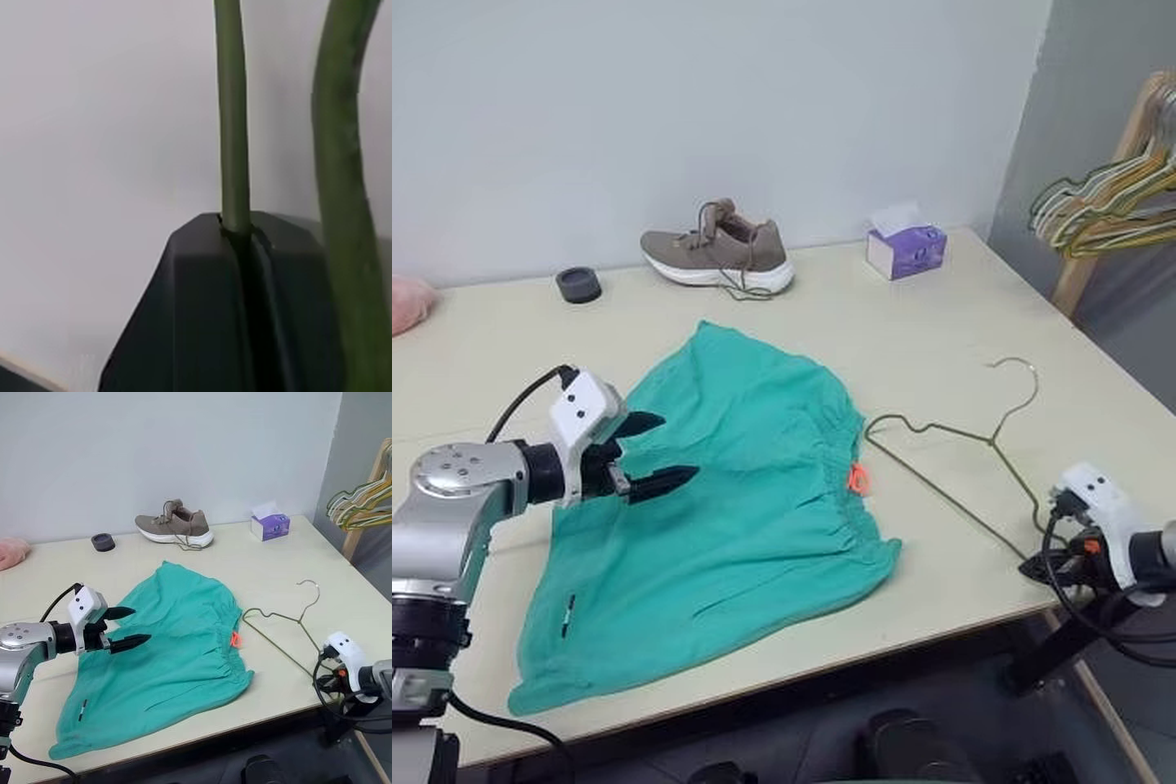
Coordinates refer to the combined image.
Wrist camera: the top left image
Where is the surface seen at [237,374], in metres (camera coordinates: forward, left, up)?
(0.062, -0.004, -0.017)

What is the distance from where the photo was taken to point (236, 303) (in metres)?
0.07

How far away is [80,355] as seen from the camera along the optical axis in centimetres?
10.9

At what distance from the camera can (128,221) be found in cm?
10.7

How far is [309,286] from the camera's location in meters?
0.07

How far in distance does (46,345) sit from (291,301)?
56 millimetres

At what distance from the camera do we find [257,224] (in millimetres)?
84

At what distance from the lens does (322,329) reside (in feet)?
0.22

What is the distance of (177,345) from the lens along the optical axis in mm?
64

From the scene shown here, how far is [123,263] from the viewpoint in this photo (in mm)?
108

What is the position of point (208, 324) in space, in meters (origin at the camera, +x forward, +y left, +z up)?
(0.066, -0.001, -0.013)

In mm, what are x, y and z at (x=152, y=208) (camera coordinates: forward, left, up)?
(106, 7, -2)

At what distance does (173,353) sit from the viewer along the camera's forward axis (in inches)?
2.52
